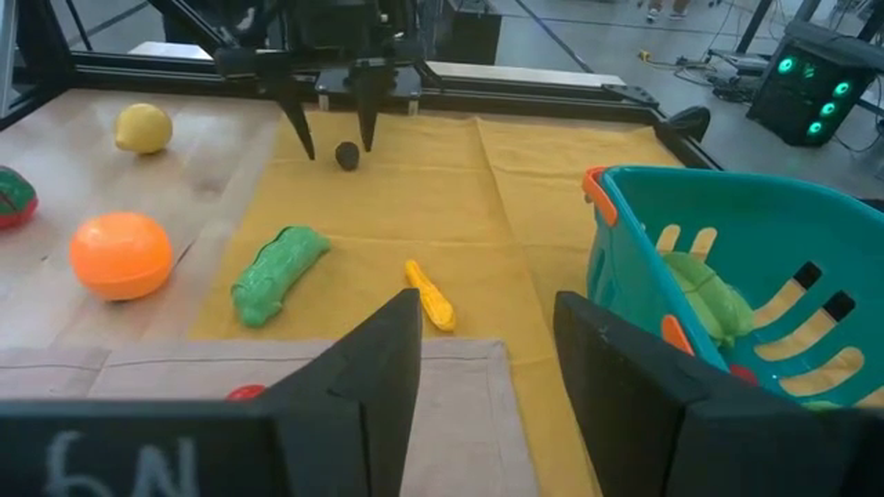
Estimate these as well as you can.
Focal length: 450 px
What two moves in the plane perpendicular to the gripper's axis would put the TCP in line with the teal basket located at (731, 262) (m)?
0.198 m right, 0.069 m down
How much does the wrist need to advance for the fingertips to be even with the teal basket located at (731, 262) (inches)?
7.9 in
